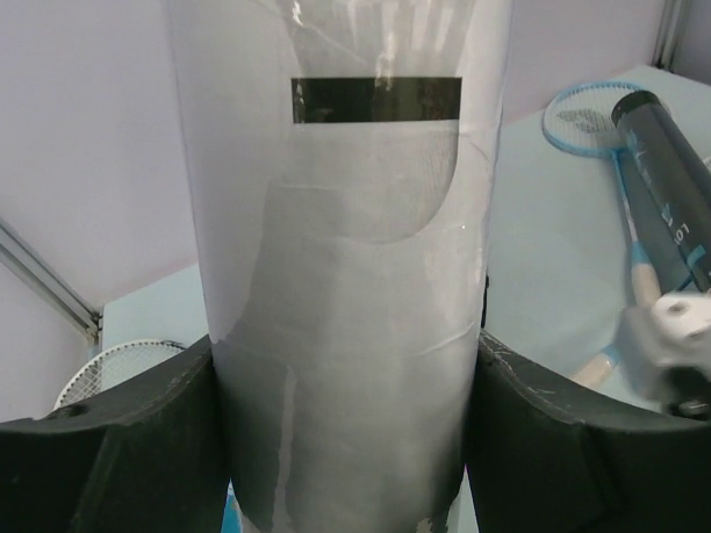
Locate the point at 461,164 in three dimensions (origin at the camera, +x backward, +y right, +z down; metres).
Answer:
(-0.075, 0.018, -0.017)

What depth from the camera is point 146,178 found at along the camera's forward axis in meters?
0.672

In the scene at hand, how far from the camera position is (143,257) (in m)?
0.745

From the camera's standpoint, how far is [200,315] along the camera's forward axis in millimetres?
682

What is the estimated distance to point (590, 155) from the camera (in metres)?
0.731

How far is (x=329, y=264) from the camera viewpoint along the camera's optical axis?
2.90 inches

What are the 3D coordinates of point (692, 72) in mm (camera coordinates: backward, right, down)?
(-874, 654, -376)

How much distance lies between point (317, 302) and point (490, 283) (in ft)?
1.814

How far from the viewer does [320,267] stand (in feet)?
0.242

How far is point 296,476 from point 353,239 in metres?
0.053

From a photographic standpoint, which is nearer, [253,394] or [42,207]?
[253,394]

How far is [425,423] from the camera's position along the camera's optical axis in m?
0.091

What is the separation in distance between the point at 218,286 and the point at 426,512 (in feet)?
0.223

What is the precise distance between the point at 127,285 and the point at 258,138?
0.791 meters

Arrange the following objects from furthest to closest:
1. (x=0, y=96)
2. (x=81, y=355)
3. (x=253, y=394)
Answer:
(x=81, y=355) → (x=0, y=96) → (x=253, y=394)

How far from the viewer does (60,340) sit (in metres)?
0.693

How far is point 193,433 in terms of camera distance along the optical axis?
0.092m

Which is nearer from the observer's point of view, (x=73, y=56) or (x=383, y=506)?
(x=383, y=506)

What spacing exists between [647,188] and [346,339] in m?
0.654

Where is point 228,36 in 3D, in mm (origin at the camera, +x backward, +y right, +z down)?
(-65, -18, -33)

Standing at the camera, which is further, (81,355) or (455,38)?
(81,355)

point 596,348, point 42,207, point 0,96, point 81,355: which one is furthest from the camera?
point 81,355

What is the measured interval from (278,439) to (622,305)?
1.793 feet
